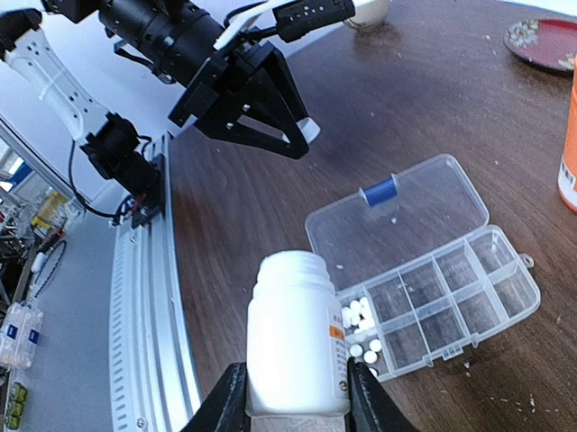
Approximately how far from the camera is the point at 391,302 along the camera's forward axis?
193 mm

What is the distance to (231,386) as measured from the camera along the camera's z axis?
75mm

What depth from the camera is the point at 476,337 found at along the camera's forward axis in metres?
0.142

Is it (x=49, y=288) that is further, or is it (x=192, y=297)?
(x=49, y=288)

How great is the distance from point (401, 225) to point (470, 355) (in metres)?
0.113

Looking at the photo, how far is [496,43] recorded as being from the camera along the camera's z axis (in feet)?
1.026

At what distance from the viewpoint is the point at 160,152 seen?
60.5 cm

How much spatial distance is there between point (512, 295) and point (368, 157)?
0.188 m

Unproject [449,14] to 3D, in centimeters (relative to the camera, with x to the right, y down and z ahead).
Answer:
(28.4, -36.3, 42.3)

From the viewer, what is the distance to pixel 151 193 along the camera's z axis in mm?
459

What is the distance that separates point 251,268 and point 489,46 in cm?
41.8

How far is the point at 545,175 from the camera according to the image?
0.608 ft

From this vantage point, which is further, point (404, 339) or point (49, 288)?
point (49, 288)

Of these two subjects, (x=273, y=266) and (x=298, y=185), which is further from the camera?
(x=298, y=185)

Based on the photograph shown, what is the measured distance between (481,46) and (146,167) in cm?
55.4

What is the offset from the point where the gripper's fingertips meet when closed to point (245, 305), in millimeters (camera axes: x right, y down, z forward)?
(-42, 25, 162)

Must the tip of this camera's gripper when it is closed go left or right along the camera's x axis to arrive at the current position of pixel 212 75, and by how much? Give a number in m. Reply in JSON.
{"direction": "left", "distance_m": 0.053}

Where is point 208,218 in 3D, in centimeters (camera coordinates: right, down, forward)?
(-10.2, 0.5, 36.1)

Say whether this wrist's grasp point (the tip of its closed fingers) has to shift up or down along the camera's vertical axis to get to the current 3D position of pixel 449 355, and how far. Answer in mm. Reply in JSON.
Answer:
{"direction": "down", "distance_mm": 26}

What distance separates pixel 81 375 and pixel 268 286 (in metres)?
0.382

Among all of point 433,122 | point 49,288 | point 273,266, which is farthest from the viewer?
point 49,288

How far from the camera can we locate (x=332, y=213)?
0.892ft

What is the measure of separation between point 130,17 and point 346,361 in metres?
0.249

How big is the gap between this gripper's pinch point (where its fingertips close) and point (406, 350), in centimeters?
10.9

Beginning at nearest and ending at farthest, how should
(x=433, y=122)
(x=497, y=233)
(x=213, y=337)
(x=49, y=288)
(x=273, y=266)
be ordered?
(x=273, y=266) → (x=497, y=233) → (x=213, y=337) → (x=433, y=122) → (x=49, y=288)

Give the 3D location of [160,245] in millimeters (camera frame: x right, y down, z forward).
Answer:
(-177, 42, 379)

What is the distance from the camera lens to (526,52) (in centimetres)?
26.3
